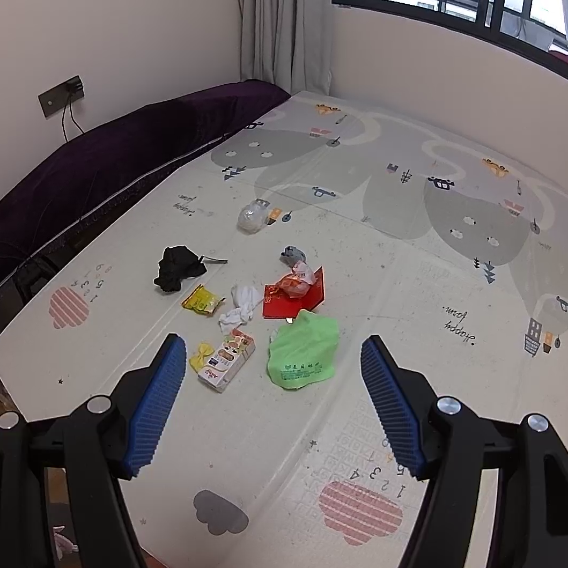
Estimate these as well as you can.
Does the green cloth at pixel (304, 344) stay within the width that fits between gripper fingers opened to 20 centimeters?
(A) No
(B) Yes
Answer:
(B)
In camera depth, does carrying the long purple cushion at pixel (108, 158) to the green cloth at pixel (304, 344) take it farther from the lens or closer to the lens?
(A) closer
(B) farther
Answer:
(A)
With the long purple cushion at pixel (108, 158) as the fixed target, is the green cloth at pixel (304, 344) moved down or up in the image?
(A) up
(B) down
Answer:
(A)
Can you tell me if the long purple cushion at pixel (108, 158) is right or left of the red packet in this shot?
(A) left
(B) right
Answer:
(A)
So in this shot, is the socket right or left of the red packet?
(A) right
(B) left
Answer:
(B)
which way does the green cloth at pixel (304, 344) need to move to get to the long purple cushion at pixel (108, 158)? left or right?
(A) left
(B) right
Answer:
(A)
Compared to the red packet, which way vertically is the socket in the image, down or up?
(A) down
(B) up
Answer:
(B)
